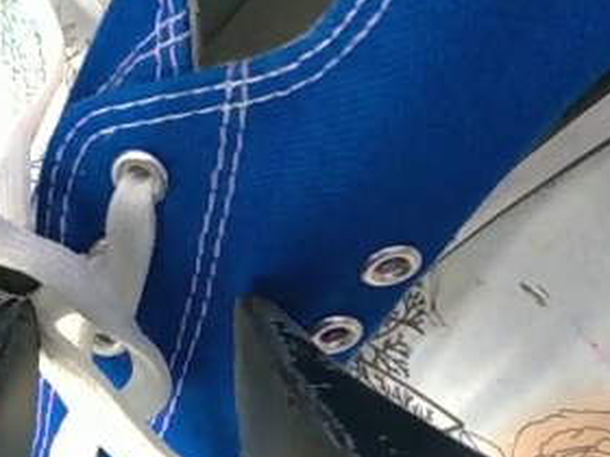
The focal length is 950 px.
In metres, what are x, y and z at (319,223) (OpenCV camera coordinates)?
(0.001, -0.001, 0.130)

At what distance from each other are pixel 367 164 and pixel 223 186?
0.069 ft

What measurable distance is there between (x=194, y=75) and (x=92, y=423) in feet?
0.22

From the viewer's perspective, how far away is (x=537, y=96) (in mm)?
118

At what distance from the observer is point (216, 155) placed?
0.423 feet

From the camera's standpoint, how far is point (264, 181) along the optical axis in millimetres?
128

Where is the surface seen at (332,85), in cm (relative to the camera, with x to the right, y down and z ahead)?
(0.3, -1.7, 11.5)

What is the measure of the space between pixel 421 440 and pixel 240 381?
48 mm

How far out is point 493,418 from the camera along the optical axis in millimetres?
175

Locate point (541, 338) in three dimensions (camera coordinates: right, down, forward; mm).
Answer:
(38, 18, 167)

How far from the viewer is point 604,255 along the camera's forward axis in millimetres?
159

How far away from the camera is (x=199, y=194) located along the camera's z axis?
134 millimetres

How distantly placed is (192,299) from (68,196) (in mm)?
25

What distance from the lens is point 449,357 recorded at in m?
0.18

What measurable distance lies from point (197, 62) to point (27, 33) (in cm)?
14.9

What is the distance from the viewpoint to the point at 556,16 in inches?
4.29

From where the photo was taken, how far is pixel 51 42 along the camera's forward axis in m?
0.25
